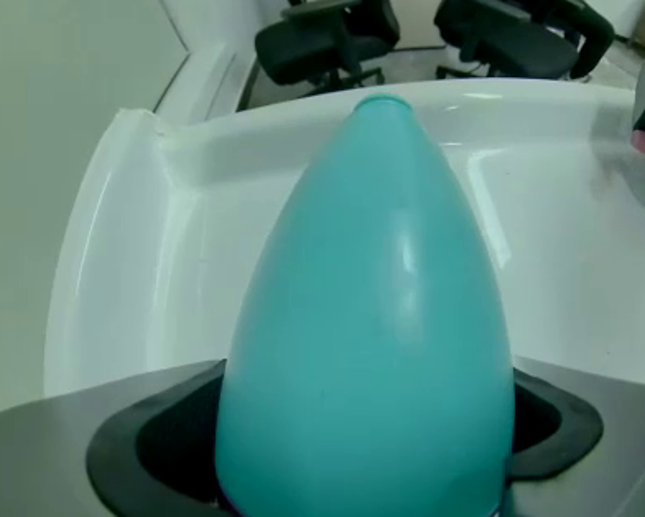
**Farther one, pixel [173, 116] or pixel [226, 69]?**
Pixel [226, 69].

**Depth to pixel [214, 96], please. Measure in m.**
1.077 m.

**Could you estimate how far pixel [443, 68] is from the camera? Measure in m.**
1.132 m.

**Can you estimate how far pixel [443, 68] is from pixel [226, 69]? Measure in m.**
1.271 m.

**How long would a straight line from pixel [173, 116] to pixel [250, 86] be? Measure in m.**
0.777 m.

